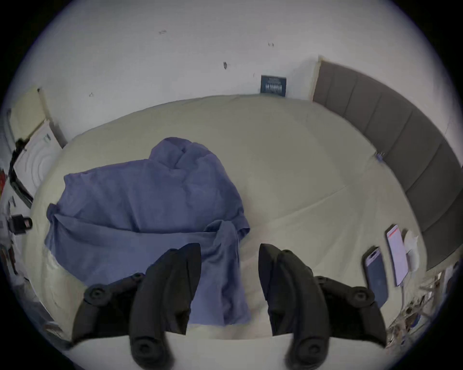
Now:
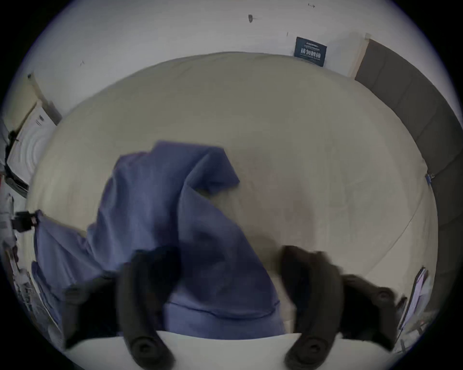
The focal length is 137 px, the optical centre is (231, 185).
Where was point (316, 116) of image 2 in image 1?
[260, 137]
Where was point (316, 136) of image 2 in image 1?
[257, 148]
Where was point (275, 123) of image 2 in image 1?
[234, 145]
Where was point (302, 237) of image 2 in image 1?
[246, 190]
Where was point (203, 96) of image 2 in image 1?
[195, 133]
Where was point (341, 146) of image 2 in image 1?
[274, 150]
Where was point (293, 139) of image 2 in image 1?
[243, 151]
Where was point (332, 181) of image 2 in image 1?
[264, 167]
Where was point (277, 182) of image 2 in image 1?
[232, 170]
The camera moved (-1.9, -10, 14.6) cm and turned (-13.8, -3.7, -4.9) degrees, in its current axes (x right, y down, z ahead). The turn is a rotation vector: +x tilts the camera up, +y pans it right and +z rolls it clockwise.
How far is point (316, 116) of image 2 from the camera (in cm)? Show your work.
In image 1: (260, 137)
Lens distortion: too large to triangulate
Depth by eye: about 18.5 cm
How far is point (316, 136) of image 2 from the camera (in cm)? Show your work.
In image 1: (257, 148)
Lens distortion: too large to triangulate
Depth by eye: about 16.4 cm
